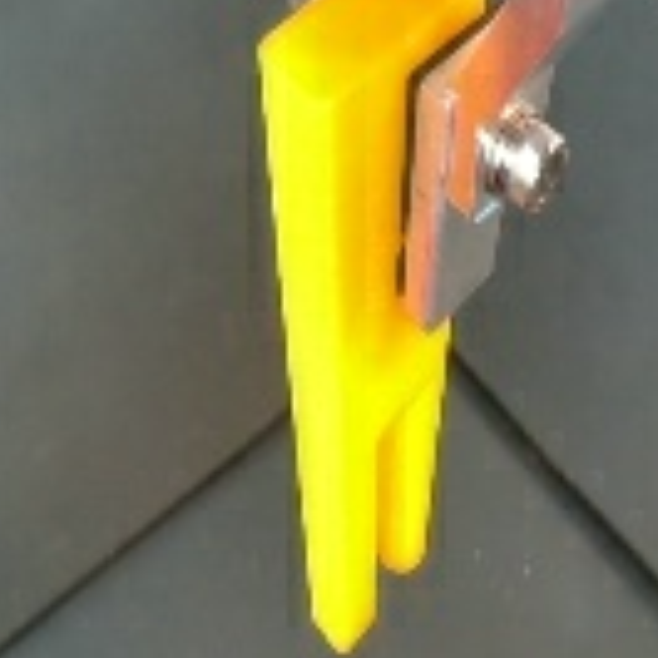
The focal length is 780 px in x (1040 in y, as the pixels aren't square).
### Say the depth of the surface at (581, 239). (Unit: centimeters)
39.9

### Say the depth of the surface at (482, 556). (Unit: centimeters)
38.0

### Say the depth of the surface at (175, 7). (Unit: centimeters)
38.7

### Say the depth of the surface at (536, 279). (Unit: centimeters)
41.1

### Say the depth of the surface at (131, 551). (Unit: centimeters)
38.5

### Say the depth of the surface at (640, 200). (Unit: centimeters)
38.4

